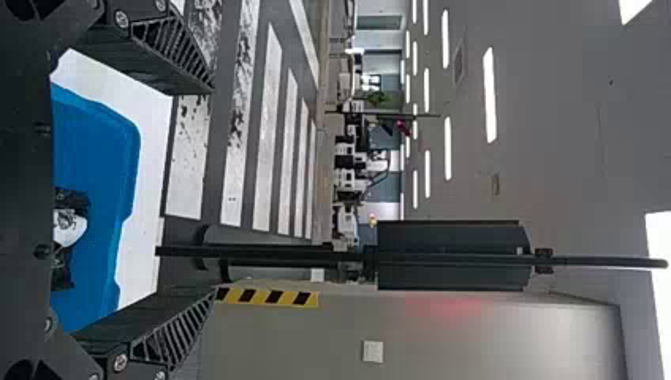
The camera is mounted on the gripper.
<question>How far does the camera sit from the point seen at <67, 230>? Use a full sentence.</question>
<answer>Seen from the camera, the point seen at <67, 230> lies at a depth of 0.37 metres.</answer>
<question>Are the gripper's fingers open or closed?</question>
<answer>Open, spread apart.</answer>
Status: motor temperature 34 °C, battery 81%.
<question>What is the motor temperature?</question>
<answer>The motor temperature is 34 °C.</answer>
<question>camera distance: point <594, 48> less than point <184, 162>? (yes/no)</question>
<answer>no</answer>
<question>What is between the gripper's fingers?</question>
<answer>A blue plastic object on a white surface is in view between the gripper's fingers.</answer>
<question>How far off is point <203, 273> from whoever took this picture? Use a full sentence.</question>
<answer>The estimated depth of point <203, 273> from the camera is 2.34 metres.</answer>
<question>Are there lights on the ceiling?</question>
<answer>Yes, several.</answer>
